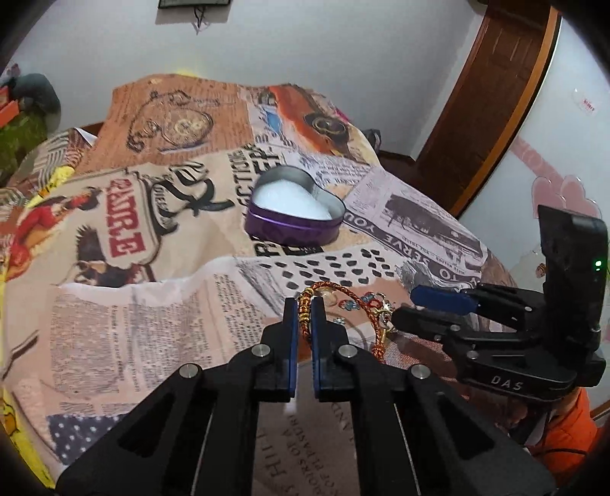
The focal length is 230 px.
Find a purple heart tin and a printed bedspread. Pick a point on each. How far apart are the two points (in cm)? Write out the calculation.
Purple heart tin: pixel (284, 229), depth ≈ 21.3 cm
Printed bedspread: pixel (134, 271), depth ≈ 16.6 cm
Gap across the image ≈ 13.7 cm
Depth gap = 21.3 - 16.6 = 4.7 cm
Distance = √(gap across the image² + depth gap²) = √(13.7² + 4.7²) = 14.5 cm
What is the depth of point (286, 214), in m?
0.20
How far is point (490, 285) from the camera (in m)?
0.16
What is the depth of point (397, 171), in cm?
192.8
